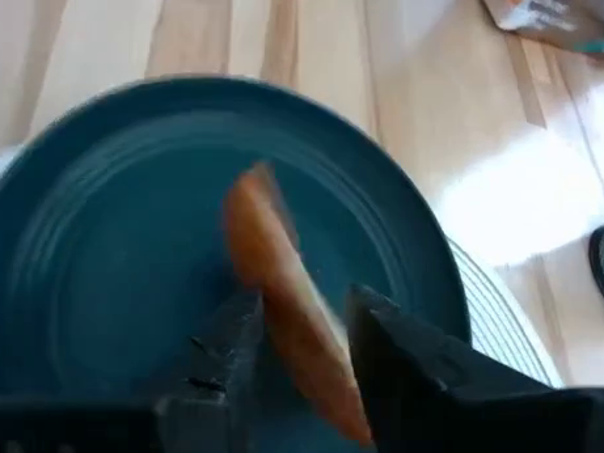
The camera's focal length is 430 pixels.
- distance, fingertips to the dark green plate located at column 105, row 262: 9.3 centimetres
